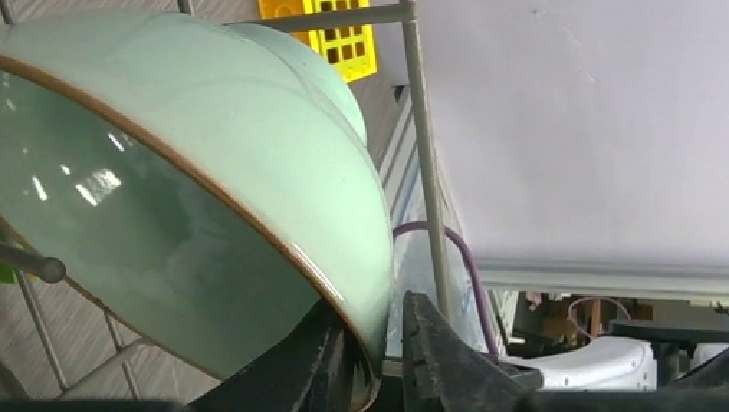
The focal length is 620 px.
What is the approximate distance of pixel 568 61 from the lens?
0.554 metres

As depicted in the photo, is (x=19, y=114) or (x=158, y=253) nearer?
(x=19, y=114)

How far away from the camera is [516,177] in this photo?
26.86 inches

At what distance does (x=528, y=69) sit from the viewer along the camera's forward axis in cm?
57.4

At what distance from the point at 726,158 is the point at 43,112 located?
604 millimetres

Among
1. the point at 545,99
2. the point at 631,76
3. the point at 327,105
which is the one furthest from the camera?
the point at 545,99

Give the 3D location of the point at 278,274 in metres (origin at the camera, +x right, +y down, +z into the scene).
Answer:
(-0.024, 0.020, 0.175)

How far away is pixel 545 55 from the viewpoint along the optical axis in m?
0.557

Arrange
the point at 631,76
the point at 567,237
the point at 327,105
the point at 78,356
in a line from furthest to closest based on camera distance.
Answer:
the point at 567,237 → the point at 631,76 → the point at 78,356 → the point at 327,105

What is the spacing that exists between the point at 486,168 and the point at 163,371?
46.1 centimetres

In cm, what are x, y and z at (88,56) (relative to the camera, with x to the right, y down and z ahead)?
(-4.6, -2.5, 10.7)

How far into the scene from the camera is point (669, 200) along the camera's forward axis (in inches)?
25.26

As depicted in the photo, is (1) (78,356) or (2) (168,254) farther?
(1) (78,356)

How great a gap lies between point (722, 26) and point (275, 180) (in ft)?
1.660

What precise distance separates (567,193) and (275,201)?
0.619 meters

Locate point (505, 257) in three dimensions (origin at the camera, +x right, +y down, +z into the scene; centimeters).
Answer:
(18.1, 6.6, 78.7)

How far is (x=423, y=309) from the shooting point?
0.392 feet

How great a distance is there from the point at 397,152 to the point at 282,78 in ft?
1.514

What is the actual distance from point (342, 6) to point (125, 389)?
26.7 cm

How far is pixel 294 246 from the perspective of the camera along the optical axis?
106 mm

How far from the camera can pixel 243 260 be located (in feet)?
0.592

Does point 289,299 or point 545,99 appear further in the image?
point 545,99

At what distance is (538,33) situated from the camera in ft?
1.781
